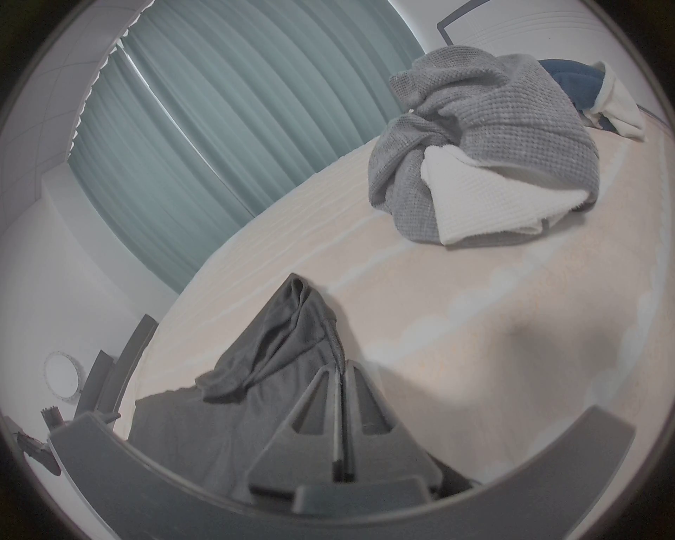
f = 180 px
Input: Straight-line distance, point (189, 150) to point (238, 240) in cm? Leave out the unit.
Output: 103.8
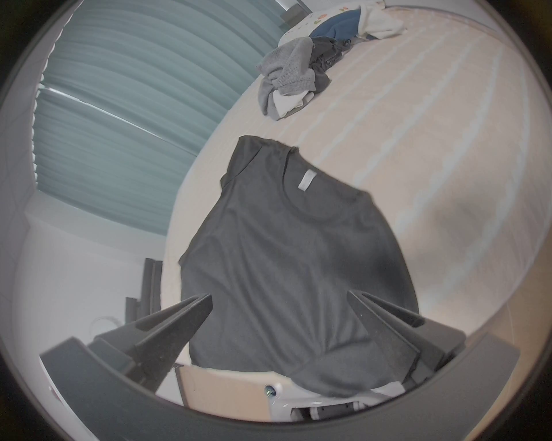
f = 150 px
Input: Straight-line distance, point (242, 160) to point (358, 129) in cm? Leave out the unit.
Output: 29.1
